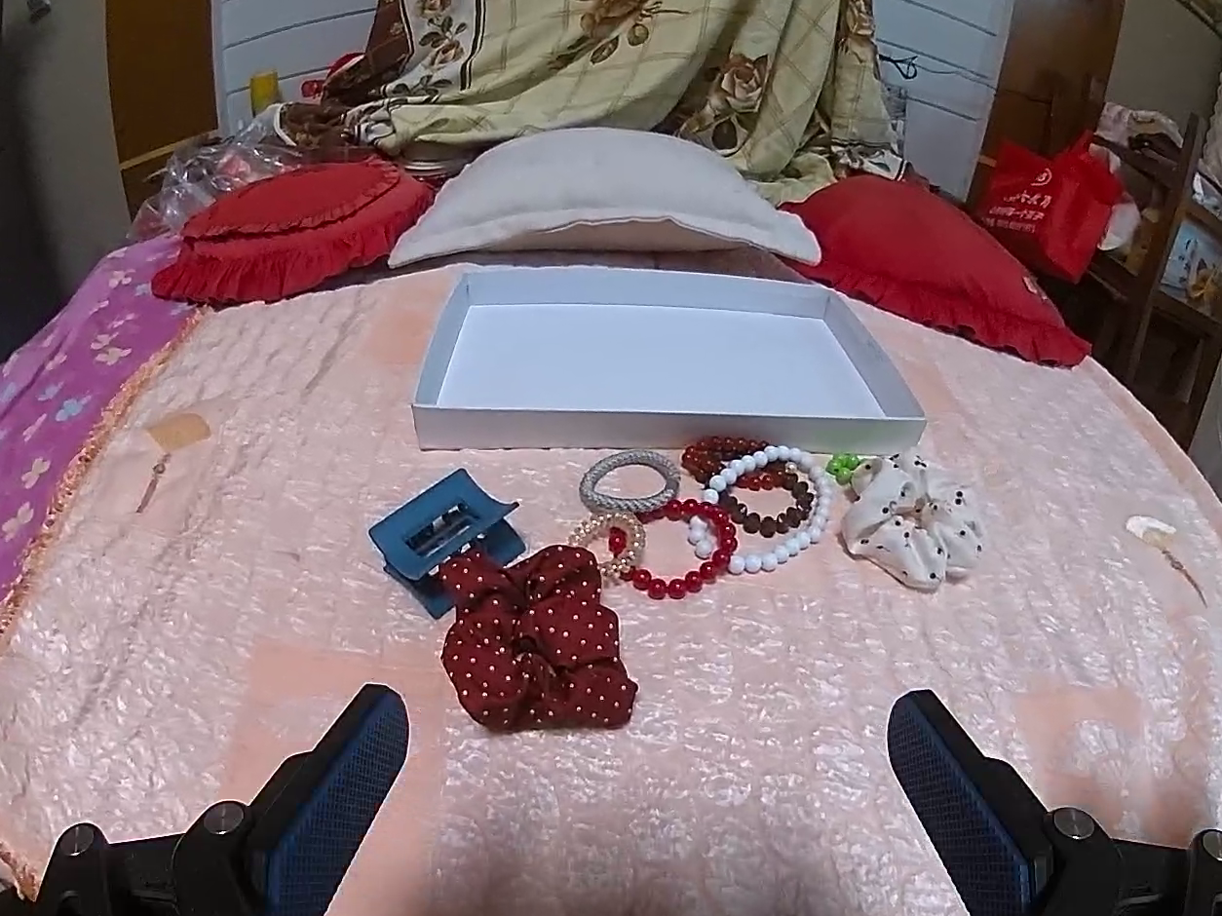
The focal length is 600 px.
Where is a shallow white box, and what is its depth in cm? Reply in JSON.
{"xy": [538, 358], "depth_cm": 43.0}
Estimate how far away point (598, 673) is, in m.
0.233
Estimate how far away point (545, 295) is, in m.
0.491
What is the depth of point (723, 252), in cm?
61.4
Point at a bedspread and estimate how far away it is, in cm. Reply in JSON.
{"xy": [722, 872], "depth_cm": 20.4}
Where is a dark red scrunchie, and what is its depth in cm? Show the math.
Location: (533, 657)
Opposite edges: (443, 644), (617, 634)
Span in pixels = sqrt((617 - 443)**2 + (644 - 634)**2) = 174 px
Real span ~ 7.2 cm
Depth = focal length * real span / span in pixels = 600 * 7.2 / 174 = 24.8 cm
